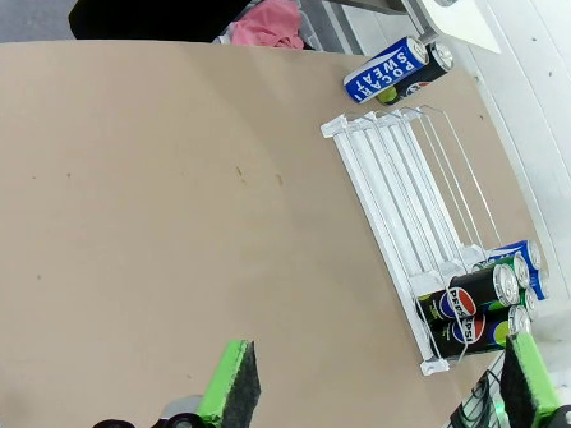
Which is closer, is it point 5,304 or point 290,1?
point 5,304

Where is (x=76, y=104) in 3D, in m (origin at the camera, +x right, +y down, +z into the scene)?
(-0.200, -0.103, 0.403)

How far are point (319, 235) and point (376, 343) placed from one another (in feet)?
0.509

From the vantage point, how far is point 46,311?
0.334 meters

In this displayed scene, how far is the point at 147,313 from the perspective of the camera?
391mm

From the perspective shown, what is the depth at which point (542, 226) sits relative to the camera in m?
1.909

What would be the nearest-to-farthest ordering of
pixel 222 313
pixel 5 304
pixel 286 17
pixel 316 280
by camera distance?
pixel 5 304, pixel 222 313, pixel 316 280, pixel 286 17

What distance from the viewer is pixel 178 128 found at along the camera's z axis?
0.473 metres

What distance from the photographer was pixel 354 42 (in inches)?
94.25

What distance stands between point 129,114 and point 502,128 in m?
1.939

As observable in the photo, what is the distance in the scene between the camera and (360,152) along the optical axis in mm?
657

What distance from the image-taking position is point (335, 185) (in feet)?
1.990

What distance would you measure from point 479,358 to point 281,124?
1.679 ft

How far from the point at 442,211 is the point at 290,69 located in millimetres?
354

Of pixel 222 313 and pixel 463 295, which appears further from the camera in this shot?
pixel 463 295

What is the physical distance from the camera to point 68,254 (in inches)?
14.20

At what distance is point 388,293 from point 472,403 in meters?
0.509

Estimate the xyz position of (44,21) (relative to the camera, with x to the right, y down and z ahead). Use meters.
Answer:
(-0.805, -0.627, 1.296)

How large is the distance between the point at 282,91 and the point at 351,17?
2.064 m

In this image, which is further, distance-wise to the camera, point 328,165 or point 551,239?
point 551,239

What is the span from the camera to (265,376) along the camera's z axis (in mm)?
448

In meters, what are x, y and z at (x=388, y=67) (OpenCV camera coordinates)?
(0.150, -0.215, 0.643)

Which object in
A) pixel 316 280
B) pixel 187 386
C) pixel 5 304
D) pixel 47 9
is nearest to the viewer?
pixel 5 304
